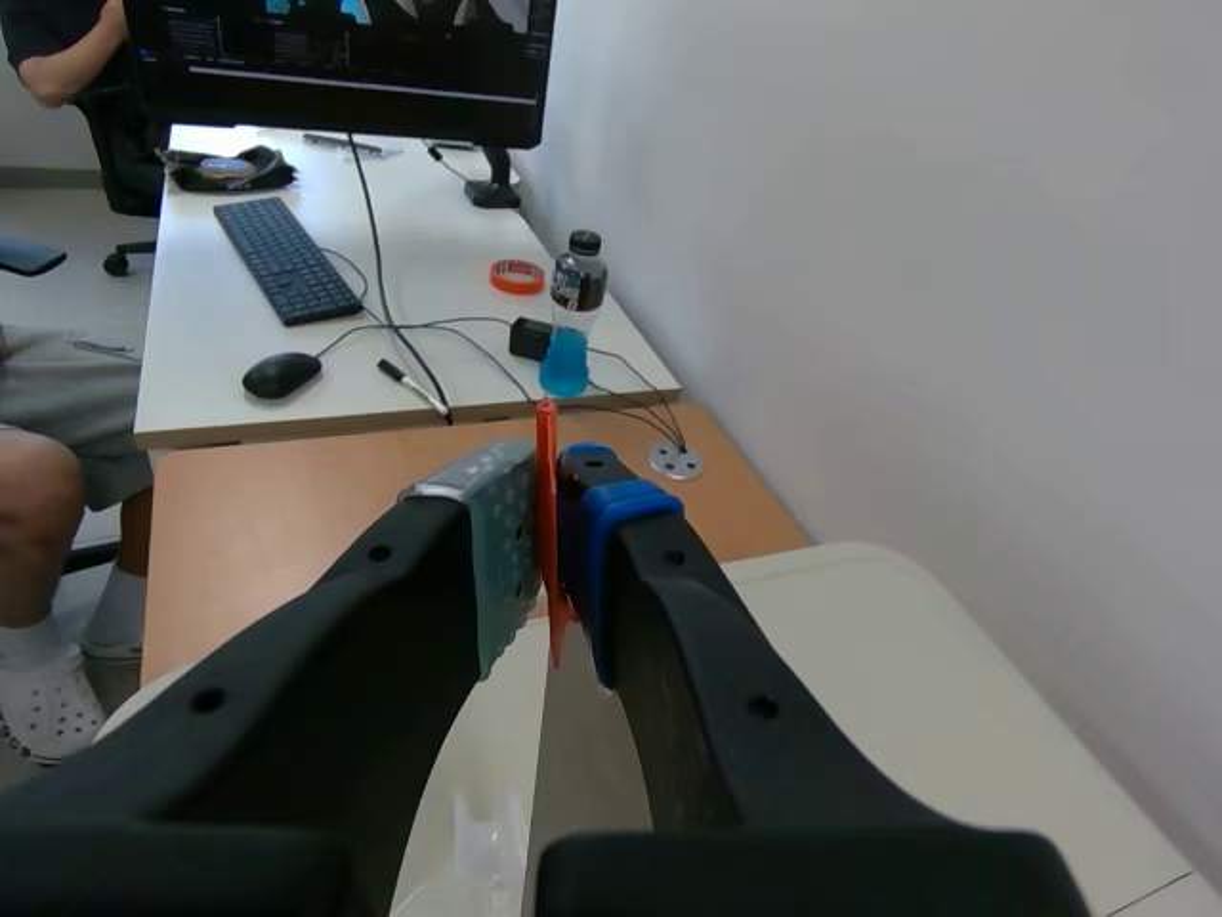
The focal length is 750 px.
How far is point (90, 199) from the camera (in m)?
2.607
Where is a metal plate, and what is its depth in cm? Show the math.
Pixel: (680, 467)
Edges: (649, 456), (703, 467)
Apparent size = sqrt((703 - 649)**2 + (467 - 456)**2) = 55 px
Physical size ~ 7.2 cm
Distance from the camera = focal length * physical size / apparent size = 750 * 7.2 / 55 = 98.2 cm
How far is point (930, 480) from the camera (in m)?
0.723
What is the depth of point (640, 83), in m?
1.130
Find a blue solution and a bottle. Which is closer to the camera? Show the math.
Blue solution: pixel (566, 371), depth ~ 102.5 cm
Bottle: pixel (579, 277), depth ~ 92.3 cm
Comparison: 92.3 < 102.5
Closer to the camera: bottle
